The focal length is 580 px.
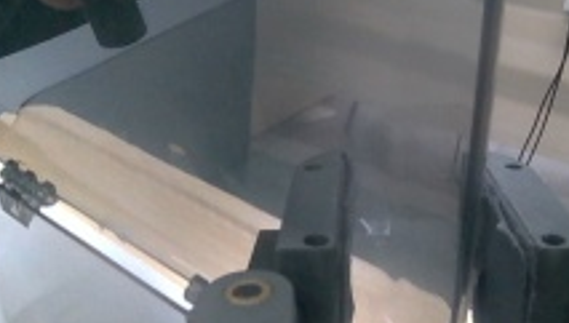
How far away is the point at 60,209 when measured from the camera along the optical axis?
207mm

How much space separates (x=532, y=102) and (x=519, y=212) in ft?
4.211

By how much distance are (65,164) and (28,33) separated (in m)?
0.044

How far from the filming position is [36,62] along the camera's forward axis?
7.56 inches

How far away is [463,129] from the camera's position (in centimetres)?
8.0

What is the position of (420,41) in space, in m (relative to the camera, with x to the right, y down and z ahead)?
(0.019, -0.017, 0.080)

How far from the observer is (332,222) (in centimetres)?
7.8

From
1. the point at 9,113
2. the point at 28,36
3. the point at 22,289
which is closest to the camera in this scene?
the point at 28,36

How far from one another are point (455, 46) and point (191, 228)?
10.7 cm

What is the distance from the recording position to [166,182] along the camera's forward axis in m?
0.167

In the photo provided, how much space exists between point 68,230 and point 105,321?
0.107 feet

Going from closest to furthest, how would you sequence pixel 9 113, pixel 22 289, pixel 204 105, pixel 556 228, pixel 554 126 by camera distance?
pixel 556 228 < pixel 204 105 < pixel 9 113 < pixel 22 289 < pixel 554 126

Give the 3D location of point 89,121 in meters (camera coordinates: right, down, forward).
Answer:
(-0.059, -0.012, 0.186)

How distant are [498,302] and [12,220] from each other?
194mm

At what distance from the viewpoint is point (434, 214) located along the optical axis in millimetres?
88

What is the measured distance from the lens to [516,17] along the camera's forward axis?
1.194 m

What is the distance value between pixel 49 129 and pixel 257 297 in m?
0.157

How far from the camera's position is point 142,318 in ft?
0.583

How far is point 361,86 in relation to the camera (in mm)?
91

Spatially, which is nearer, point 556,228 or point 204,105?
point 556,228

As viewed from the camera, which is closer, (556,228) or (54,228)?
(556,228)

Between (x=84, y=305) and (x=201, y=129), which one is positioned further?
(x=84, y=305)

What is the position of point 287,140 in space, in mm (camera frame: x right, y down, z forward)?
(1, -4, 112)
